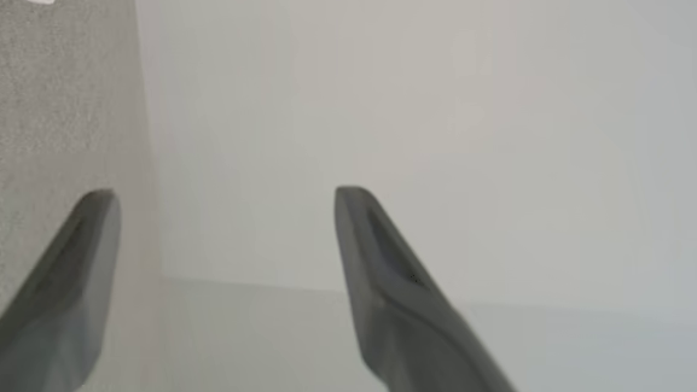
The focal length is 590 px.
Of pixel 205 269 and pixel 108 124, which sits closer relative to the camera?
pixel 108 124

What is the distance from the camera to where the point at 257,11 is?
23.35 inches

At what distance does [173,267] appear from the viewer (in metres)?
0.855

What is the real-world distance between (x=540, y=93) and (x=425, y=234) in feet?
0.802

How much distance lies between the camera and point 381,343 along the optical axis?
0.087 metres

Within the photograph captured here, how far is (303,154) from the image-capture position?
732 mm

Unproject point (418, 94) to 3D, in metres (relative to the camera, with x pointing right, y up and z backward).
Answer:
(0.076, 0.114, -0.682)

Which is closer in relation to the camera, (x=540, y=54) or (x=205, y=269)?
(x=540, y=54)

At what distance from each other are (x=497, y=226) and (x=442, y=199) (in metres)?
0.088

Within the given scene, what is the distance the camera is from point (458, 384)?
0.076 metres

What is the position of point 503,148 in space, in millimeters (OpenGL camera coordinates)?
(178, 58, -745)

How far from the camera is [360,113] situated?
2.282 ft

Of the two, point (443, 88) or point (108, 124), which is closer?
point (108, 124)

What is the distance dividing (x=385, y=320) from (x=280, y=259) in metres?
0.789

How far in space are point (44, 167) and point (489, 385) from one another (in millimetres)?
200

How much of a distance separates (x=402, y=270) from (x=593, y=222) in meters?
0.802

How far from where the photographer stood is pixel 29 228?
0.704 feet

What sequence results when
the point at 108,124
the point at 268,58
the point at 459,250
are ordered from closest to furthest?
the point at 108,124, the point at 268,58, the point at 459,250

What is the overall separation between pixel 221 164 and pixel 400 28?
0.276 metres

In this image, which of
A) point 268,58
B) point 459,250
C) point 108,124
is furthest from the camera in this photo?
point 459,250

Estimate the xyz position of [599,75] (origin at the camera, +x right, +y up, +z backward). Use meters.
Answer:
(0.266, 0.132, -0.684)

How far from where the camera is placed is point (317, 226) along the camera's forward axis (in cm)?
81.8

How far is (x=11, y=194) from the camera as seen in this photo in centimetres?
19.6
